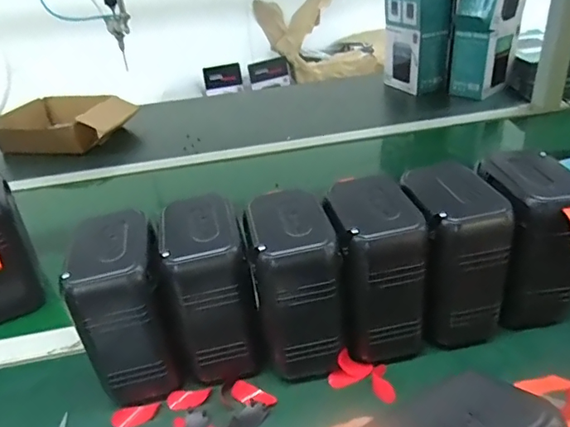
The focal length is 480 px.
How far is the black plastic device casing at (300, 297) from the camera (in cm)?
45.5
